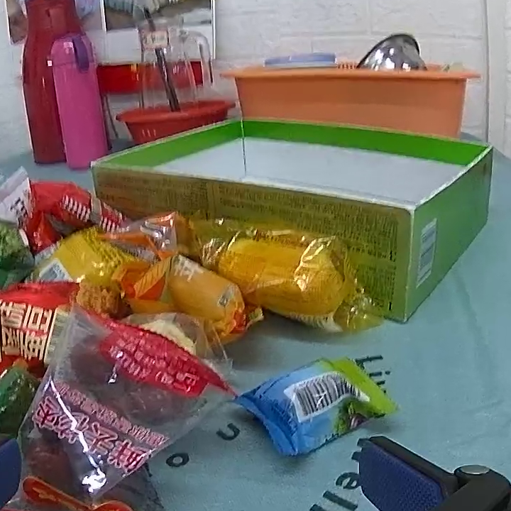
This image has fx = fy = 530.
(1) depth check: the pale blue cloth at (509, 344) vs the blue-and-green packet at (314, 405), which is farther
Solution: the pale blue cloth
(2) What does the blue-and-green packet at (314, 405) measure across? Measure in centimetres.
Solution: 3 centimetres
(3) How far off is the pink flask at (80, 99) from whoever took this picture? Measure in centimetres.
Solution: 69 centimetres
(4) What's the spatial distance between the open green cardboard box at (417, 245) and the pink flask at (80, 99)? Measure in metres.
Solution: 0.57 metres
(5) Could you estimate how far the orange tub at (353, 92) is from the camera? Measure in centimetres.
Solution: 54 centimetres
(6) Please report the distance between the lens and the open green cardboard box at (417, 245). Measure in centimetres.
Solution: 26 centimetres
